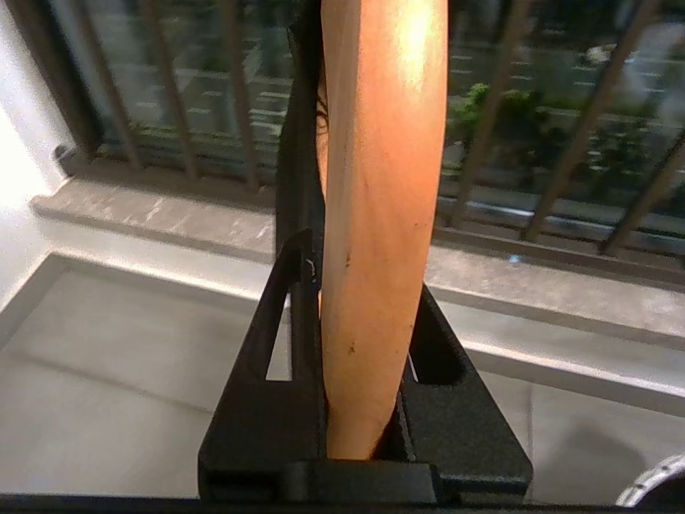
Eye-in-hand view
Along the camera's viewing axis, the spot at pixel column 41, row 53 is 81 centimeters out.
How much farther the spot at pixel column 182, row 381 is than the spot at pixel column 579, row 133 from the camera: 31 centimeters.
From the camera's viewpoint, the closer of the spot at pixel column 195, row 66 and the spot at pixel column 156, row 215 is the spot at pixel column 195, row 66.
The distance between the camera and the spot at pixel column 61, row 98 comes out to 88 centimeters.
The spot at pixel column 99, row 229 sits 97 centimeters from the camera.
